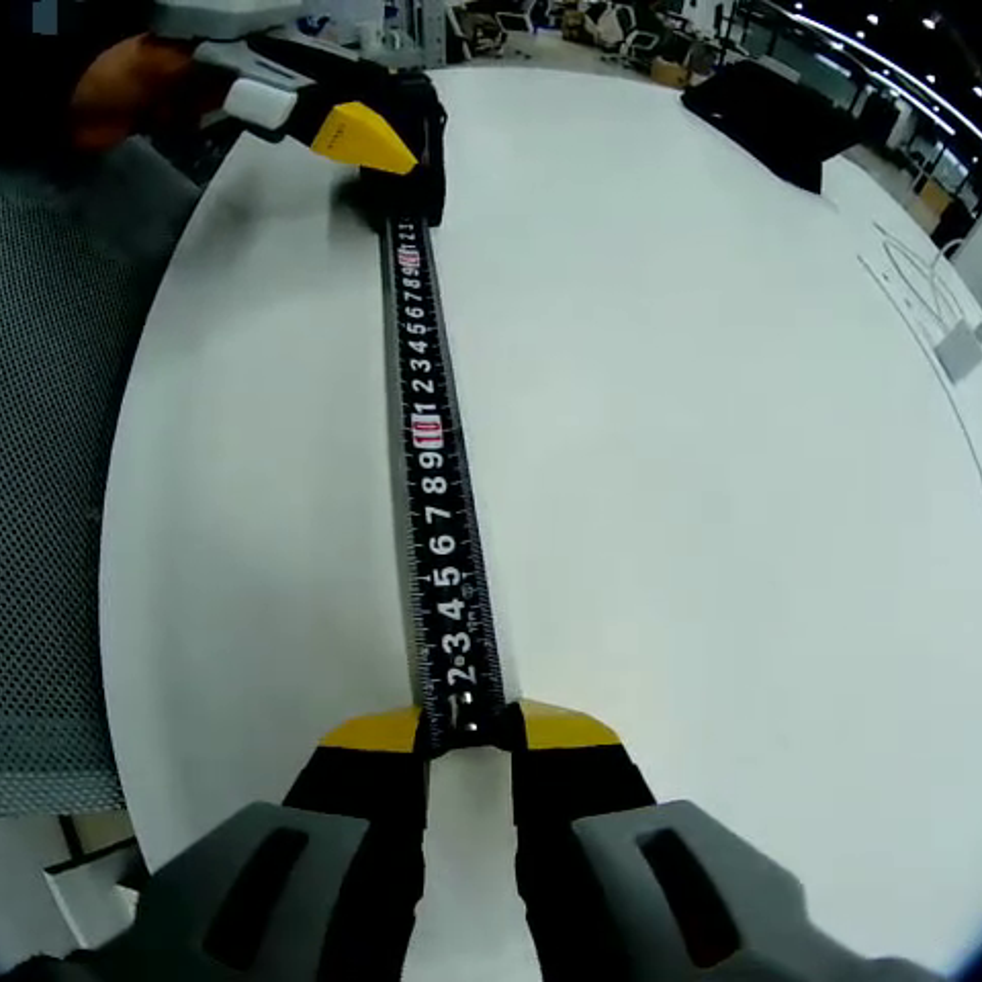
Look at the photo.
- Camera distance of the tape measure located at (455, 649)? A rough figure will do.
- 0.12 meters
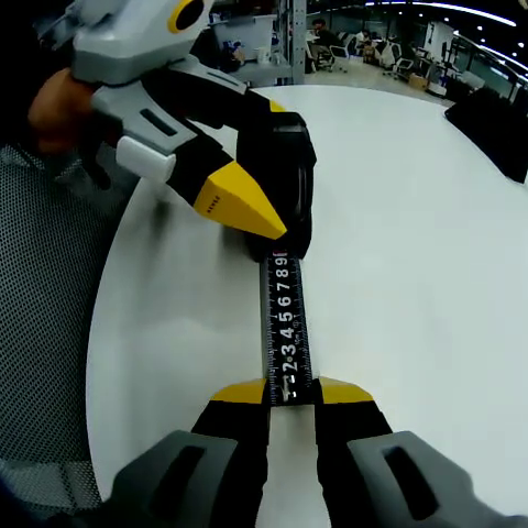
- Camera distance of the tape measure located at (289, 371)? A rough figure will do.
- 0.11 meters
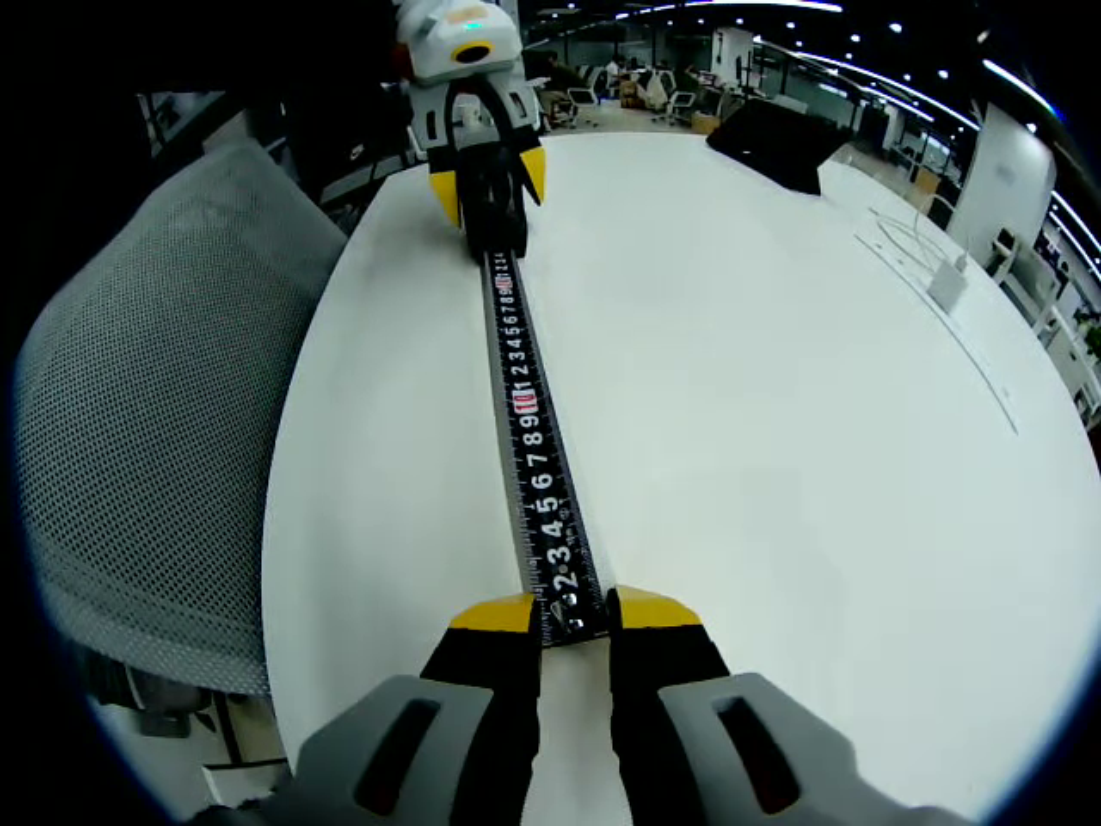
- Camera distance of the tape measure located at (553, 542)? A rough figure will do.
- 0.13 meters
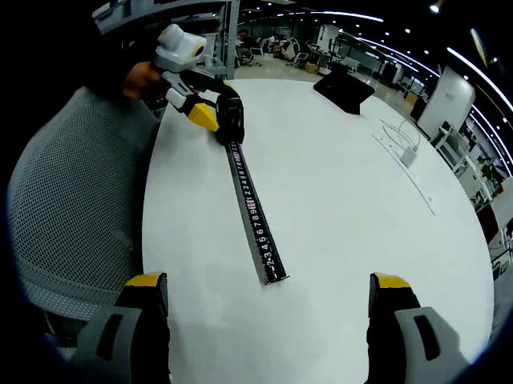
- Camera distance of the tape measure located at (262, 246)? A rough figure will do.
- 0.19 meters
